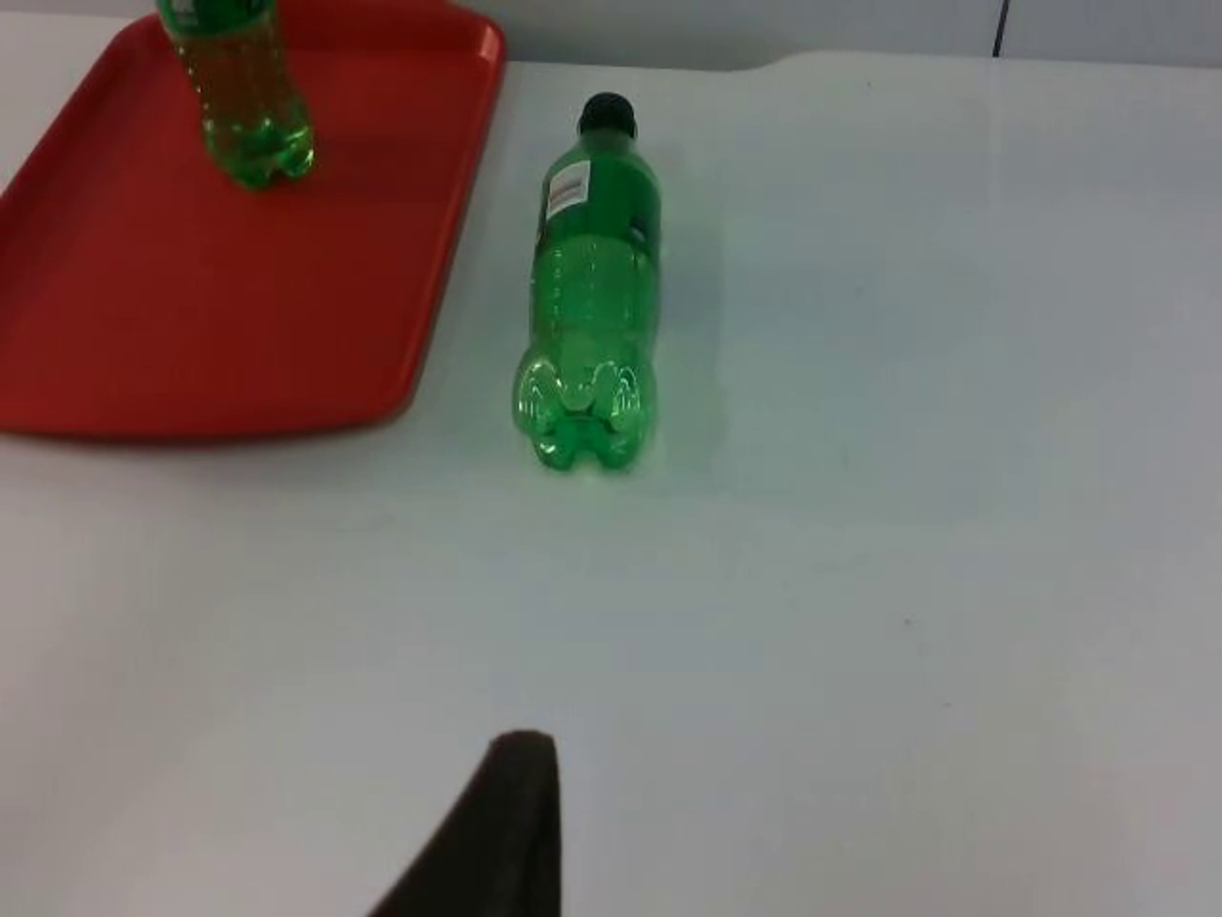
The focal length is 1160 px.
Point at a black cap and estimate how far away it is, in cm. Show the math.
Position in the image: (608, 113)
Endpoints: (582, 112), (635, 117)
Size in pixels = √((635 − 582)² + (117 − 112)²) = 53 px
Real size ≈ 2.8 cm
Distance = focal length × real size ÷ size in pixels = 1160 × 2.8 ÷ 53 = 61.3 cm
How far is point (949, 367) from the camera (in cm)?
53.9
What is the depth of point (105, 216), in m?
0.647
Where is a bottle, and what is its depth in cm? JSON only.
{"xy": [583, 392], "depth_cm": 48.0}
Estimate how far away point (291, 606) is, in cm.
47.4
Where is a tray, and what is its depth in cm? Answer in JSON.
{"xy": [180, 304], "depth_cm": 59.5}
